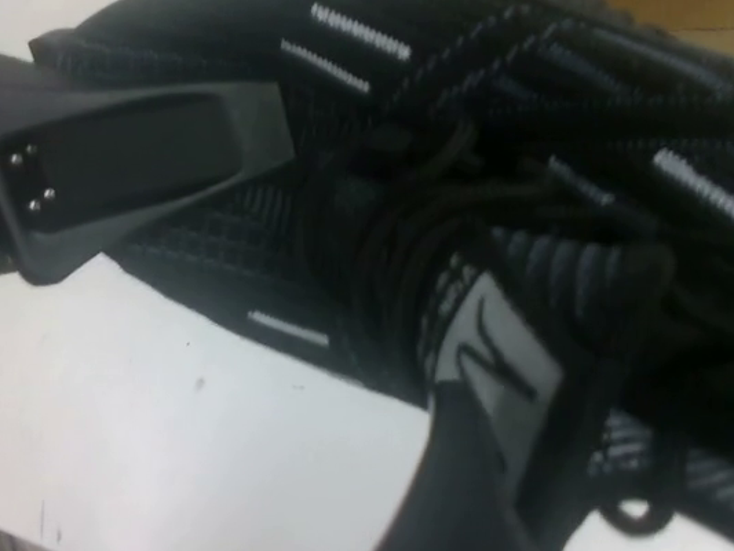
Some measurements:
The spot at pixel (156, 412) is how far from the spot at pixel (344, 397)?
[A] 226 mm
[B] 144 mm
B
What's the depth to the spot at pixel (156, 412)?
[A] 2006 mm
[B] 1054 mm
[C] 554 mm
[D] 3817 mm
C
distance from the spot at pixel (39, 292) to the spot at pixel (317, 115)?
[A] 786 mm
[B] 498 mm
B
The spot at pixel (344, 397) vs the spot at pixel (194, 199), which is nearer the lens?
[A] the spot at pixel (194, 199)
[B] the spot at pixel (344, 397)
A
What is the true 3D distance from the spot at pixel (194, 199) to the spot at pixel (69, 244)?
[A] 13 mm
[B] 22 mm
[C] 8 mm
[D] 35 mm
D
